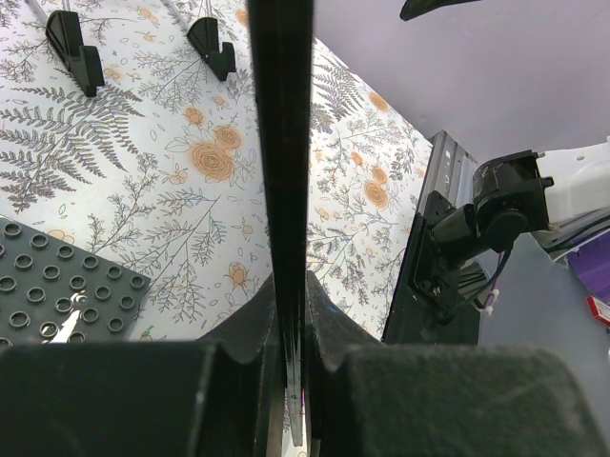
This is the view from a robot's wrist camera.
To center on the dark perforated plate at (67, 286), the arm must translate left.
